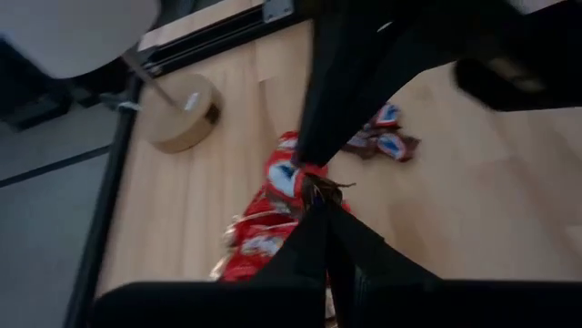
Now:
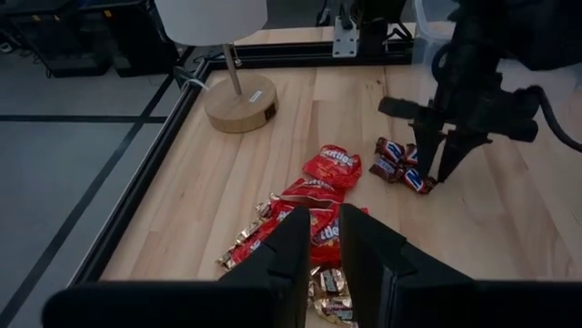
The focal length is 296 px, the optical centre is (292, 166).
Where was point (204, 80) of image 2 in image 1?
[136, 99]
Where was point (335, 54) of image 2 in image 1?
[267, 18]
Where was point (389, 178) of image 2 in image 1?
[363, 152]
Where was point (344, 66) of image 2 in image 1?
[286, 27]
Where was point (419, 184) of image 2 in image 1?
[397, 150]
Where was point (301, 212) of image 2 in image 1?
on the gripper
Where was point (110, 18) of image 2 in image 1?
hidden
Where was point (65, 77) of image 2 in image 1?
[32, 127]
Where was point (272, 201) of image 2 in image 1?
[237, 225]
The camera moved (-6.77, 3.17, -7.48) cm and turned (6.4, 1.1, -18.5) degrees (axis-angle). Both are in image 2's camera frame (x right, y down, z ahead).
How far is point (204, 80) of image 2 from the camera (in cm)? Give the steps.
Same point in image 1: (136, 99)
Lens distortion: small
Without the rotation = (136, 99) rotated by (-6.4, -1.1, 18.5) degrees = (157, 86)
Disparity in x = 157 - 204 = -47 px
Pixels from centre = 157 - 292 = -135 px
Depth = (focal length * move right - pixels from centre * move ahead) / disparity = (296 * (-6.77) - (-135) * (-7.48)) / (-47) = (-2003.92 - 1009.8) / (-47) = -3013.72 / (-47) = 64.1 cm
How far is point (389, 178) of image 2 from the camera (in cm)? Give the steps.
Same point in image 1: (363, 152)
Lens distortion: small
Without the rotation = (363, 152) rotated by (-6.4, -1.1, 18.5) degrees = (353, 207)
Disparity in x = 353 - 389 = -36 px
Pixels from centre = 353 - 292 = 61 px
Depth = (focal length * move right - pixels from centre * move ahead) / disparity = (296 * (-6.77) - 61 * (-7.48)) / (-36) = (-2003.92 - (-456.28)) / (-36) = -1547.64 / (-36) = 43.0 cm
